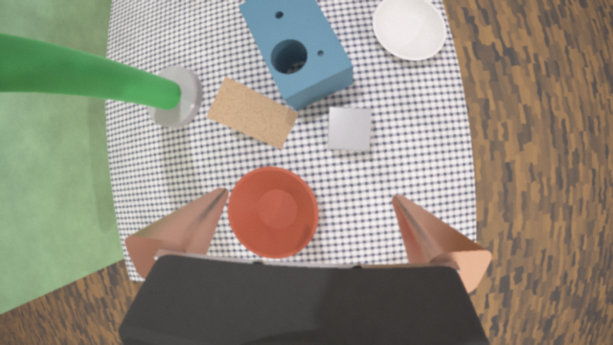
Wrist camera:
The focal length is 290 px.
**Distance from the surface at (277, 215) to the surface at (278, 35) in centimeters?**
21.7

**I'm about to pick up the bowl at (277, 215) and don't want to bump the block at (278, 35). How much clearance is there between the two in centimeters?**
7.1

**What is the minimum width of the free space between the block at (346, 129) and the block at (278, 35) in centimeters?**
2.1

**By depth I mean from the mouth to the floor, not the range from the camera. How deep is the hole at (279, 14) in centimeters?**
1.2

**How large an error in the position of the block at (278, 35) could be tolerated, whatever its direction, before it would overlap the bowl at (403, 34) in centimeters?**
5.2

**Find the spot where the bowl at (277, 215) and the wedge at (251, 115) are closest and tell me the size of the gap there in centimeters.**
3.5

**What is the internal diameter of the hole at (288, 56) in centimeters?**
3.9

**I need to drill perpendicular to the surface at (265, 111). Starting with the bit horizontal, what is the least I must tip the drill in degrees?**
47

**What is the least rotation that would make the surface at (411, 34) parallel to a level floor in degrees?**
0

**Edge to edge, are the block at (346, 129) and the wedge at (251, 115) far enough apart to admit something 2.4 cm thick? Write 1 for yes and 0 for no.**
1

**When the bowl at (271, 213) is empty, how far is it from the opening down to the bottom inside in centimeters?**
3.0

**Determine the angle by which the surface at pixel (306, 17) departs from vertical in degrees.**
90

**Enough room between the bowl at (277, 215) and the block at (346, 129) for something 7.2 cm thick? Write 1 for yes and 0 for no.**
0

